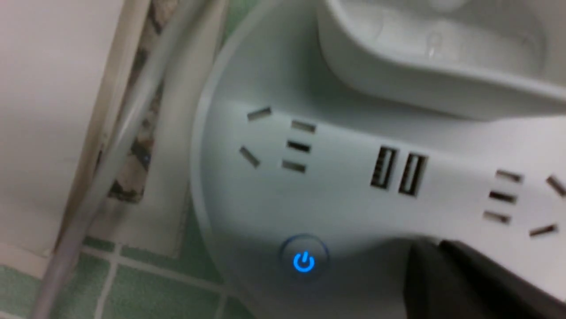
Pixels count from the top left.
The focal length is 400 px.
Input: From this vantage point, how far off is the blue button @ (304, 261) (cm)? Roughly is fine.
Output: ~13 centimeters
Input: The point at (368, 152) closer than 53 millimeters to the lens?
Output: No
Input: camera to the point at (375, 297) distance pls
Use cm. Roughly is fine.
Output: ~13 centimeters
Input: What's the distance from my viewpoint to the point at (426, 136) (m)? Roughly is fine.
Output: ~0.12 meters
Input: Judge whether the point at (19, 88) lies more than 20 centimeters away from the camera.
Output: No
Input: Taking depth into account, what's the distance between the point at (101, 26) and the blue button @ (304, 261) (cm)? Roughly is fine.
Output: ~9 centimeters
